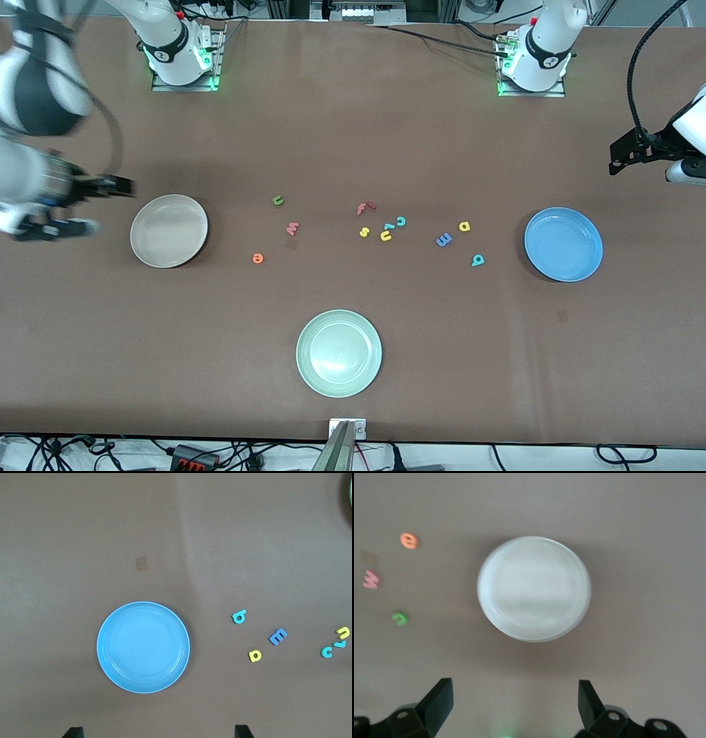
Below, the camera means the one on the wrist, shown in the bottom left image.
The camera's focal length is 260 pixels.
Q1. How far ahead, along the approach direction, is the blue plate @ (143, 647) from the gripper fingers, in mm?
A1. 398 mm

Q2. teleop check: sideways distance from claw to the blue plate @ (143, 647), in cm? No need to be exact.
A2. left by 6 cm

